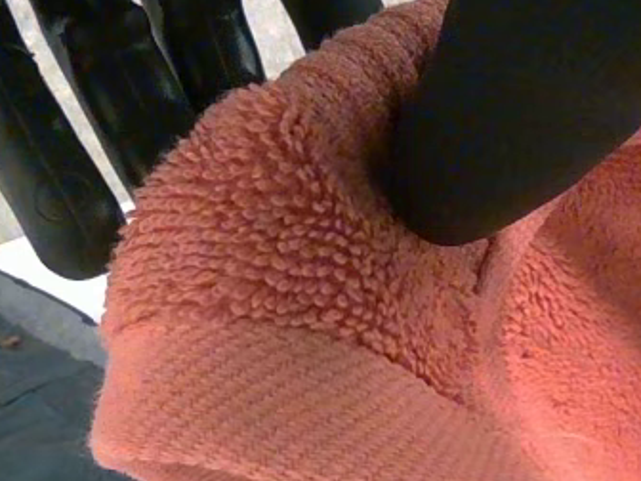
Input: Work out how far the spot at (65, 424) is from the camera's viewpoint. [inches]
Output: 13.3
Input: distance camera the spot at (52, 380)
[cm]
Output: 37.4
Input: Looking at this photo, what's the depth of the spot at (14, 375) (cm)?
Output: 37.7
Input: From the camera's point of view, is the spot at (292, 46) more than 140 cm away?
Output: No
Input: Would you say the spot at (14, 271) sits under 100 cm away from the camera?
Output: Yes
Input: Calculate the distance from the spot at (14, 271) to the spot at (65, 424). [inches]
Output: 12.6
